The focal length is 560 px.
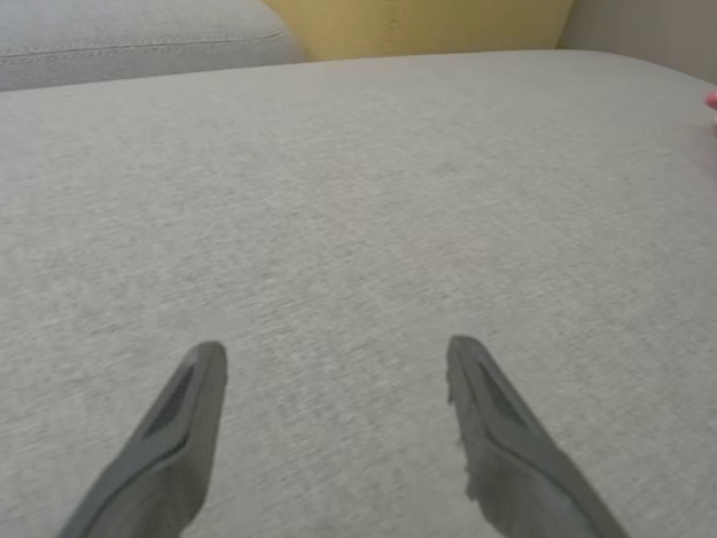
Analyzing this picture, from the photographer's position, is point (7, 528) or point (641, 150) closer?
point (7, 528)

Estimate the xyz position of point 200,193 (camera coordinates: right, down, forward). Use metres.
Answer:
(-0.061, -0.029, 0.217)

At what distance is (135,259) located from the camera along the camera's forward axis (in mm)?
179

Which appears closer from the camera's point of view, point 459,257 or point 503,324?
point 503,324

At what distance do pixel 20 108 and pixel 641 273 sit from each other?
29.0 centimetres

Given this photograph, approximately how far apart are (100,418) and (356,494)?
6.5cm

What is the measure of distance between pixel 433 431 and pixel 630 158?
246mm

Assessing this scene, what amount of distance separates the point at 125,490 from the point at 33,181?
176 mm

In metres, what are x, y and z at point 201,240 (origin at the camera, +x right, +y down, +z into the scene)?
(-0.054, -0.010, 0.192)

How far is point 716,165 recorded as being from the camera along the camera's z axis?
1.147 ft

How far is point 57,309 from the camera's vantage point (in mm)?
156

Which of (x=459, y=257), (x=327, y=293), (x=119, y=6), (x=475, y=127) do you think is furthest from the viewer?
(x=119, y=6)

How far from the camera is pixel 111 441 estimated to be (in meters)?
0.128

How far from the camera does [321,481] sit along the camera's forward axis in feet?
0.433

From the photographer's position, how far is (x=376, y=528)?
0.126 metres

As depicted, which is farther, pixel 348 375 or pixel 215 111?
pixel 215 111

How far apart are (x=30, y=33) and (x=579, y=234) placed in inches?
17.24

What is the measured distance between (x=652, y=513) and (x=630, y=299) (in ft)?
0.296

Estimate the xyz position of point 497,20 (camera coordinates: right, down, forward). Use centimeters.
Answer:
(14.7, -26.5, 62.0)

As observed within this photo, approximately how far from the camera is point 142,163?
9.07 inches

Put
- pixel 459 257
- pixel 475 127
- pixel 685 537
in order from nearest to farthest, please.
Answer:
pixel 685 537 → pixel 459 257 → pixel 475 127

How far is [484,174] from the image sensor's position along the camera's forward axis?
27.1 centimetres

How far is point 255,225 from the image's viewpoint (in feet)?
0.671
